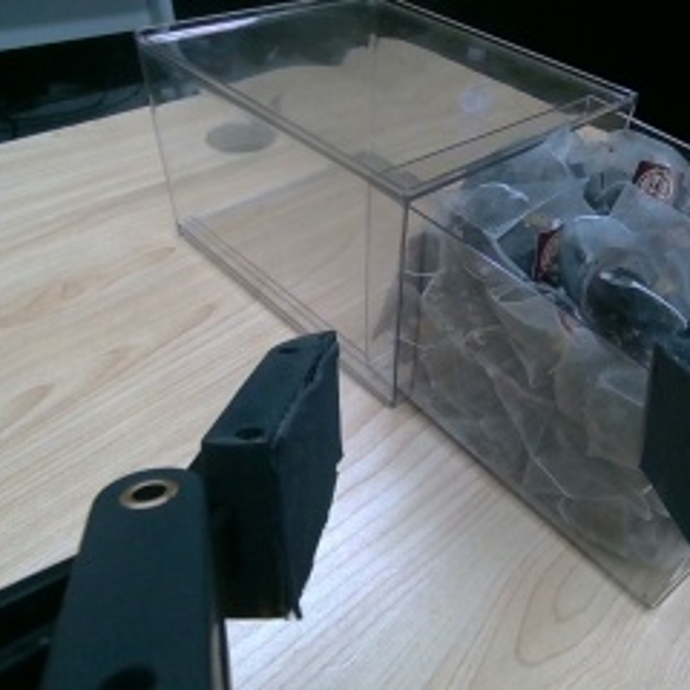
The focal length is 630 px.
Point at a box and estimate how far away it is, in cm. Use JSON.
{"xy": [343, 110], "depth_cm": 41.1}
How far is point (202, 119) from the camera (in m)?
0.284
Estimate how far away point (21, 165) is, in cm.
40.3
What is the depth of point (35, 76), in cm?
182.6
